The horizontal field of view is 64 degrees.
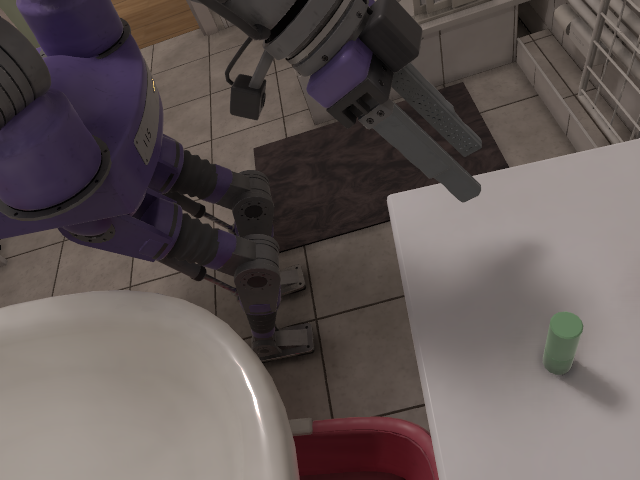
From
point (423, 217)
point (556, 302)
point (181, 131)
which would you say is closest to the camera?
point (556, 302)

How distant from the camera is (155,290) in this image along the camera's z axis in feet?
5.465

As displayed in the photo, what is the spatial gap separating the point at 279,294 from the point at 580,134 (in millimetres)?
996

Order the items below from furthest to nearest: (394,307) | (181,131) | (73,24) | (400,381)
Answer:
(181,131) → (394,307) → (400,381) → (73,24)

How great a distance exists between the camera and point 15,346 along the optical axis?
60.3 cm

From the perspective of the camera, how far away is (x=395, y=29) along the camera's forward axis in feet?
1.009

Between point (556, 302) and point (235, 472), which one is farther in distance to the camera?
point (235, 472)

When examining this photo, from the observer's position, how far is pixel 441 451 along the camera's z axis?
0.388m

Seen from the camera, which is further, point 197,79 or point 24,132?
point 197,79

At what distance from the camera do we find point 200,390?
54.4 cm

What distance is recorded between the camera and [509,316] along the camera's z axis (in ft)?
1.426

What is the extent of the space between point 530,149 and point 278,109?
96.4 centimetres

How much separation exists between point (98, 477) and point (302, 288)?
0.941 m

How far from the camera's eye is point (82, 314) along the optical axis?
0.574 m

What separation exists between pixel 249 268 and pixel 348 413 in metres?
0.486

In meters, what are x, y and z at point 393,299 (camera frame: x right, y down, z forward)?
(0.204, 0.165, 1.418)

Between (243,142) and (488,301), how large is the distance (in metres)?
1.650

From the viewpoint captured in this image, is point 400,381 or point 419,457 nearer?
point 419,457

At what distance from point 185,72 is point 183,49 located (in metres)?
0.204

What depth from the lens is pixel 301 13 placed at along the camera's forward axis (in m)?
0.293

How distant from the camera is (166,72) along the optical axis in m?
2.425

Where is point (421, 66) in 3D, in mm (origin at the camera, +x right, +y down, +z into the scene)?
(355, -606, 1788)

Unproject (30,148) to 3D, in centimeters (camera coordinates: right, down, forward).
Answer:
(-35.0, -11.1, 61.9)
